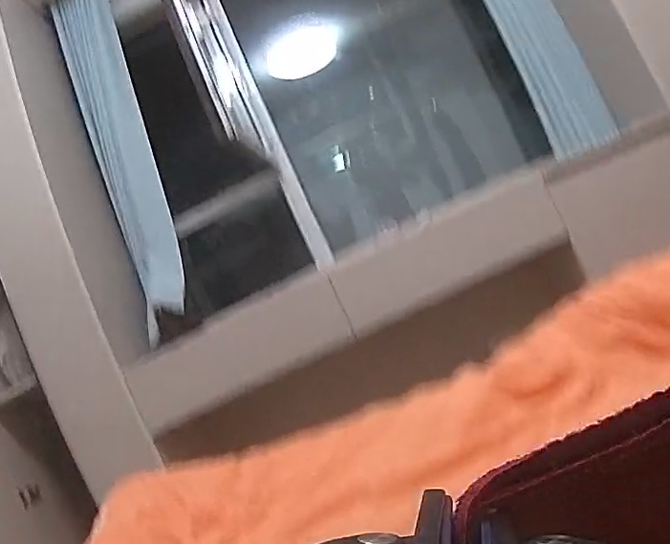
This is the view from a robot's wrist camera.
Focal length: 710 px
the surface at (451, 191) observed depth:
289 centimeters
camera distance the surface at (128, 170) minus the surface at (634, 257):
59 centimeters
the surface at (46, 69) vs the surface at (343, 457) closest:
the surface at (343, 457)
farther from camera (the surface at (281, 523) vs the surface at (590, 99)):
the surface at (590, 99)
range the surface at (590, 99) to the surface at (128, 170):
169 centimeters
